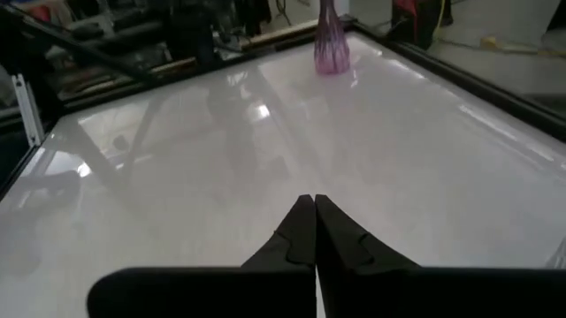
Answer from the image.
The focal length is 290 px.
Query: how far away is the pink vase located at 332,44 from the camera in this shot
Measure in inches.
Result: Maybe 20.7 inches.
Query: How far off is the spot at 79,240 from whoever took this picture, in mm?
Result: 343 millimetres or so.
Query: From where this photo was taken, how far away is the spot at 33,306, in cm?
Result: Approximately 28.6 centimetres.
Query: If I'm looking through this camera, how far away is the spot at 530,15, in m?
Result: About 2.576 metres from the camera.
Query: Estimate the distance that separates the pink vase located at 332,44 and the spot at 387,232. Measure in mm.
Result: 380 millimetres
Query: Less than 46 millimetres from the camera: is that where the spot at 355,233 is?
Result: No.
